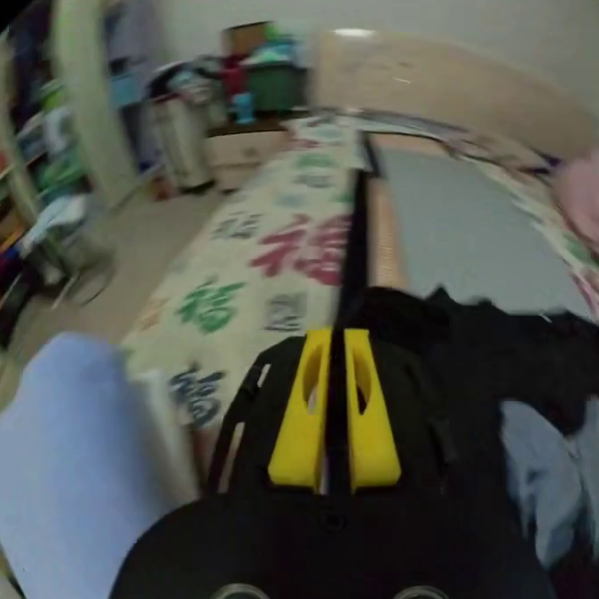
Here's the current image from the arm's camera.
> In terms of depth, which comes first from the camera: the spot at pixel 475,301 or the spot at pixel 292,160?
spot at pixel 475,301
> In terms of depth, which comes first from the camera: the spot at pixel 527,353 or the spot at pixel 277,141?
spot at pixel 527,353
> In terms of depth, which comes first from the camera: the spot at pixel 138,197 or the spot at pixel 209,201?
spot at pixel 209,201
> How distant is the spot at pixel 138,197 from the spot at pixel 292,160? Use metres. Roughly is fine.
2.5
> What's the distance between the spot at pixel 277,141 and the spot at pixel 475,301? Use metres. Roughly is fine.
1.7
